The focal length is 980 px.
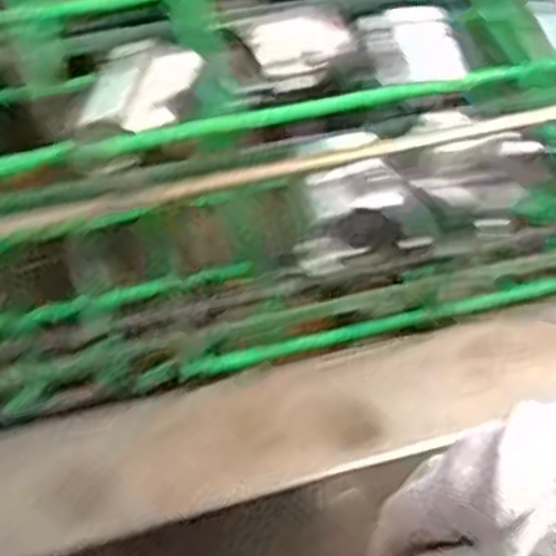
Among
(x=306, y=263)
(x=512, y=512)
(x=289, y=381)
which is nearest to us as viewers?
(x=512, y=512)

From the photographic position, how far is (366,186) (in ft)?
2.465

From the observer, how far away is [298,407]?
0.703m

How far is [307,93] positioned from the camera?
0.810 m

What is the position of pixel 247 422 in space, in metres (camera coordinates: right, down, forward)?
(-0.022, 0.102, 0.696)

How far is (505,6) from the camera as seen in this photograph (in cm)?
88.5

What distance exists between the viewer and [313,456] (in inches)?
27.49

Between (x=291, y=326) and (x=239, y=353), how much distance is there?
1.77 inches

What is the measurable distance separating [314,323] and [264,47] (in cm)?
23.8

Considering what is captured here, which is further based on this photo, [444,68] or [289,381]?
[444,68]

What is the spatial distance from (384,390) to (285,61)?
282 millimetres

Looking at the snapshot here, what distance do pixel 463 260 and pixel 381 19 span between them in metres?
0.240

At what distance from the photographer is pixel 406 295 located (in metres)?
0.745

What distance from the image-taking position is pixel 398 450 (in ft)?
2.328

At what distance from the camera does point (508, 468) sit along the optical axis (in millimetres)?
419

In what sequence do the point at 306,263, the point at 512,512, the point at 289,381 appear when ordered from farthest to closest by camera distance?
the point at 306,263 → the point at 289,381 → the point at 512,512

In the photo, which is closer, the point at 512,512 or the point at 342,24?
the point at 512,512

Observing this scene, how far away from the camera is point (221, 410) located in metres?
0.695

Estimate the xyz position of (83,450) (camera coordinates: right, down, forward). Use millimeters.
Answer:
(-134, 119, 677)

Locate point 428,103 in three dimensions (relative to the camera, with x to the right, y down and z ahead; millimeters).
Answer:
(128, -149, 835)

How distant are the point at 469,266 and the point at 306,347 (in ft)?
0.466

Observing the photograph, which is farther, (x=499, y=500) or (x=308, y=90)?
(x=308, y=90)
